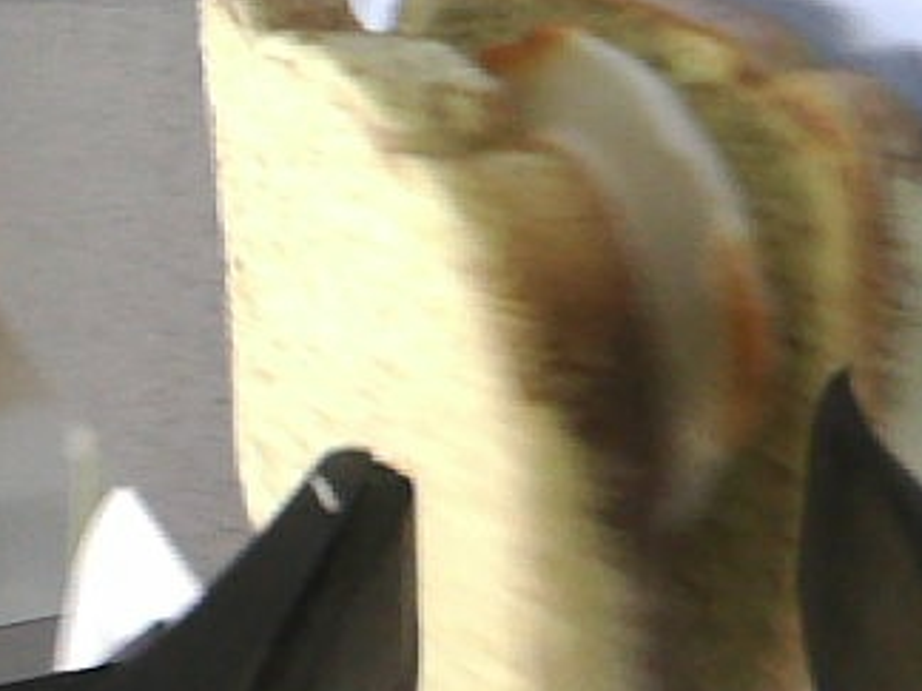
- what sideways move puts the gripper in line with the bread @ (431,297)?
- Left: 2.0 cm.
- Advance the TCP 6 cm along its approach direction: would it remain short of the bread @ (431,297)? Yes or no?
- No.
